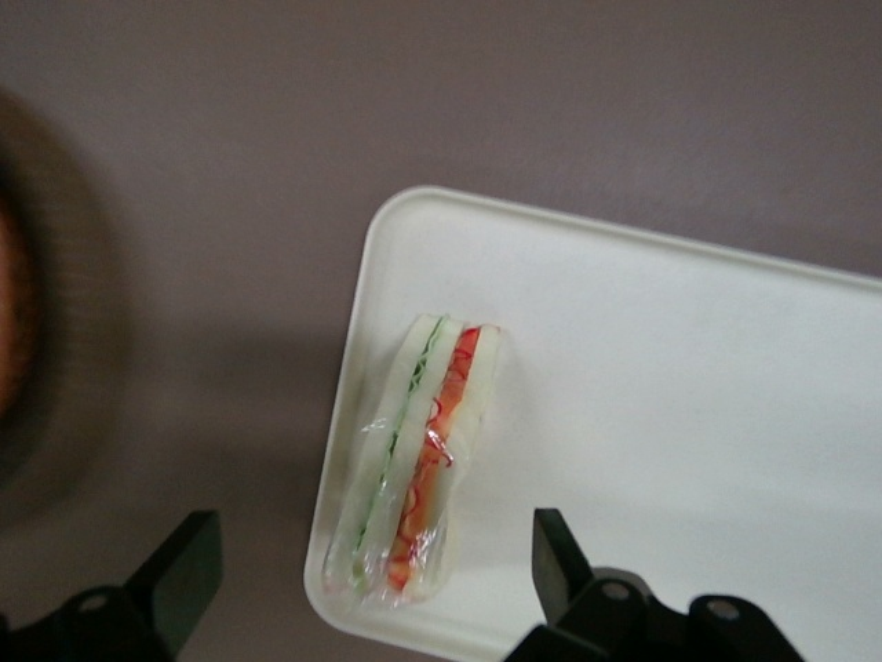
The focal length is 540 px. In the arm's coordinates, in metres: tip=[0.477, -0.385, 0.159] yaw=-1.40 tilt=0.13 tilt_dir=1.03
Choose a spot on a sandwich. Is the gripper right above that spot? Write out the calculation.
Sandwich: pixel (415, 457)
Spot straight below the gripper: (442, 421)
Gap right in the picture ≈ -0.013 m
Gap up in the picture ≈ -0.016 m
Picture right, in the arm's axes = (cos(yaw), sin(yaw)) = (cos(-1.40), sin(-1.40)) = (0.170, -0.985)
Picture up, in the arm's axes = (-sin(yaw), cos(yaw)) = (0.985, 0.170)
Move = gap right × picture right + gap up × picture up = -0.013 × (0.170, -0.985) + (-0.016) × (0.985, 0.170) = (-0.018, 0.010) m
New position = tip + move = (0.477, -0.385) + (-0.018, 0.010) = (0.459, -0.375) m
Length of the move = √((-0.018)² + 0.010²) = 0.021 m
Lined up (within 0.02 m)? 0.021 ≥ 0.02, so no
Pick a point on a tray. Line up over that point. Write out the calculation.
Tray: pixel (662, 429)
Spot straight below the gripper: (442, 421)
Gap right in the picture ≈ 0.122 m
Gap up in the picture ≈ -0.012 m
Picture right, in the arm's axes = (cos(yaw), sin(yaw)) = (cos(-1.40), sin(-1.40)) = (0.170, -0.985)
Picture up, in the arm's axes = (-sin(yaw), cos(yaw)) = (0.985, 0.170)
Move = gap right × picture right + gap up × picture up = 0.122 × (0.170, -0.985) + (-0.012) × (0.985, 0.170) = (0.009, -0.122) m
New position = tip + move = (0.477, -0.385) + (0.009, -0.122) = (0.486, -0.507) m
Length of the move = √(0.009² + (-0.122)²) = 0.122 m
Lined up to begin with (within 0.02 m)? 0.122 ≥ 0.02, so no
